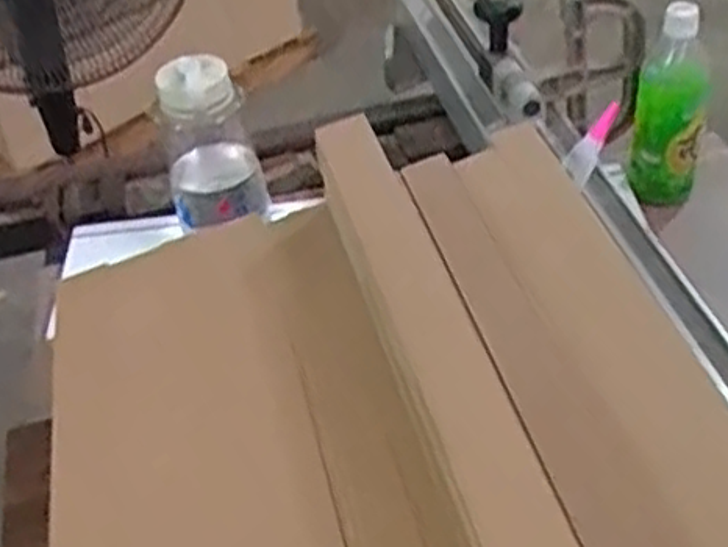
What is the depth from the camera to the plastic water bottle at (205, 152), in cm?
92.2
